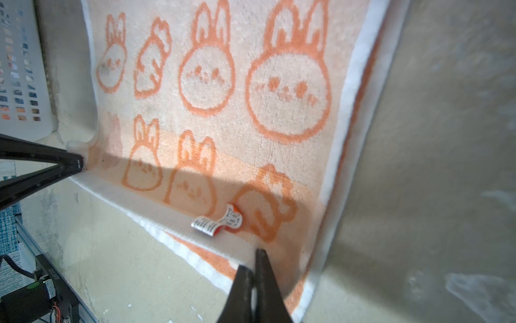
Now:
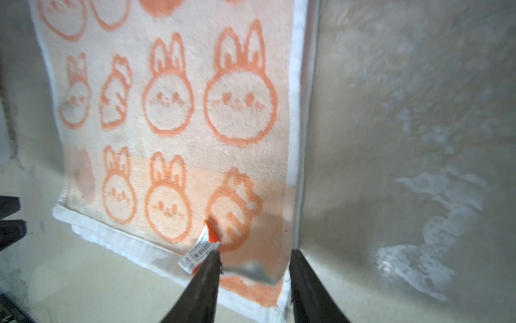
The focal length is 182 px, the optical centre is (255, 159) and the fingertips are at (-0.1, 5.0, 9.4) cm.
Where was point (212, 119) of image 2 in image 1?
[253, 106]
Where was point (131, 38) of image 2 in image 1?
[175, 0]
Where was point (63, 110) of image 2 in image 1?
[100, 72]
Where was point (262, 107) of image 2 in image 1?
[315, 101]
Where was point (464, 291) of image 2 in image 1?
out of view
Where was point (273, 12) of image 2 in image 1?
out of view
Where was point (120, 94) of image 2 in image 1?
[156, 62]
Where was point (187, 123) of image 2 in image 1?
[225, 105]
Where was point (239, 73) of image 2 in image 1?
[292, 55]
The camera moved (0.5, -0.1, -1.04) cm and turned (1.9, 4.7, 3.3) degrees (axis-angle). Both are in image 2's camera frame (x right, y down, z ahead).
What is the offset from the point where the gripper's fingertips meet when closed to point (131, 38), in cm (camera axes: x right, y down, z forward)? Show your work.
In image 1: (175, 0)
Lens distortion: small, but non-square pixels can throw off triangulation
Depth by eye ~ 14.3 cm
Right of the camera ~ -9.7 cm
Down from the camera ~ -8.9 cm
From the fingertips = (right, down, depth) - fingertips = (-9.7, -8.9, 14.3) - (-0.1, 5.0, 9.4) = (-9.6, -13.9, 4.9) cm
Between the fingers? no
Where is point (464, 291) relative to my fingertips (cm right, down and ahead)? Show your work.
In image 1: out of view, so can't triangulate
Depth by eye ~ 8.4 cm
Right of the camera ~ 9.7 cm
Down from the camera ~ 5.8 cm
From the fingertips = (right, down, depth) - fingertips = (9.7, 5.8, 8.4) - (-0.1, 5.0, 9.4) = (9.8, 0.8, -1.0) cm
Between the fingers? no
